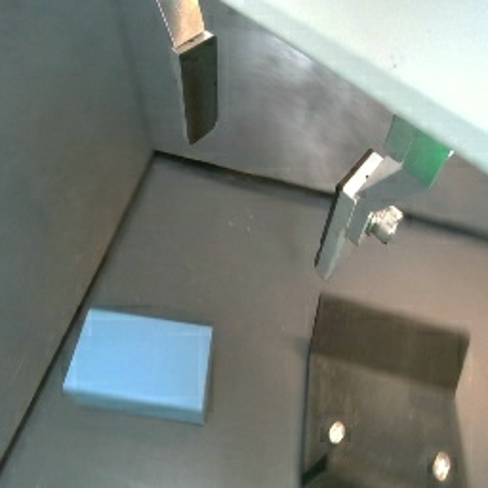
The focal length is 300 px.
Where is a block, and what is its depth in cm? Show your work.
Pixel: (130, 363)
Edges: (76, 354), (208, 375)
Apparent span = √((208 - 76)² + (375 - 354)²) = 134 px
Real span ≈ 9.9 cm
Depth = focal length · real span / apparent span = 300 · 9.9 / 134 = 22.2 cm
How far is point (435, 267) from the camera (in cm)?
30.9
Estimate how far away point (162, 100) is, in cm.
35.5
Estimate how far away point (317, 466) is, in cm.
17.7
